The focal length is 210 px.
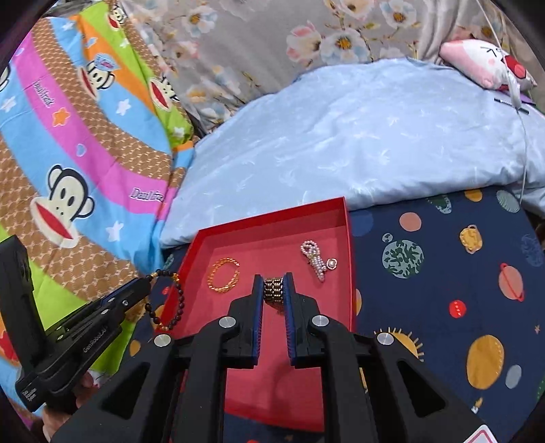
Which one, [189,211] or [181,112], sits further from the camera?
[181,112]

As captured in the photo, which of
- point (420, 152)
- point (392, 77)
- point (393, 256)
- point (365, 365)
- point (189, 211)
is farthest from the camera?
point (392, 77)

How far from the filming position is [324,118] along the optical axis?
18.62 inches

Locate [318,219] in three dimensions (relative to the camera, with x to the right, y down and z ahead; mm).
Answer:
(59, -13, 274)

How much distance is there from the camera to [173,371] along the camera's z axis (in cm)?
5.6

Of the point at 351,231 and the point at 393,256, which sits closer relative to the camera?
the point at 393,256

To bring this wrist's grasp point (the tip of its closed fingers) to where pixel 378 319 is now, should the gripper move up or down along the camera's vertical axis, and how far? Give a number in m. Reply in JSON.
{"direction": "down", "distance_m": 0.052}

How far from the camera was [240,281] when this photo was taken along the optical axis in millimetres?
291

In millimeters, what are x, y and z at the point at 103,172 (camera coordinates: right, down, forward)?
(-499, -168, 452)

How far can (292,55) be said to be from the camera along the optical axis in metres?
0.70

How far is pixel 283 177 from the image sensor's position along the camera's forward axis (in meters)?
0.36

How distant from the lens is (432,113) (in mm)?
313

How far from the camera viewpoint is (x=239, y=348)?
67 millimetres

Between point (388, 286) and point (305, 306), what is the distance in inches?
5.92

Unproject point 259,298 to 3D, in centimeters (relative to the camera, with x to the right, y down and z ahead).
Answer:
(-0.7, 3.3, 9.8)

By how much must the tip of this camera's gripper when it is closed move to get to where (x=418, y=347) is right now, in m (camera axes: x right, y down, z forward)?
(0.132, 0.072, 0.008)

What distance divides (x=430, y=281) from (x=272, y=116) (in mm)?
693

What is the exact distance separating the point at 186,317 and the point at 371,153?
1.265ft

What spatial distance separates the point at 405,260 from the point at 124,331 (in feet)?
1.63

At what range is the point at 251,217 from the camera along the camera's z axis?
0.30m

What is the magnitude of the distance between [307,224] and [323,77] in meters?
0.79

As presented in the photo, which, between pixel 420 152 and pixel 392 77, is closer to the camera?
pixel 420 152

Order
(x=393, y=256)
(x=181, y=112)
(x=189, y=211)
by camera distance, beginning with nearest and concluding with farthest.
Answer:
(x=393, y=256) → (x=189, y=211) → (x=181, y=112)

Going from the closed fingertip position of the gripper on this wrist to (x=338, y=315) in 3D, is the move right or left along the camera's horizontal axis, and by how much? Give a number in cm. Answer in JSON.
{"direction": "right", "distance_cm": 6.6}

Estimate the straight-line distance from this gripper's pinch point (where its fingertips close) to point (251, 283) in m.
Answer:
0.16

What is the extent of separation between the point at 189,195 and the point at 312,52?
809 mm

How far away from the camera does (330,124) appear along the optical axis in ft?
1.42
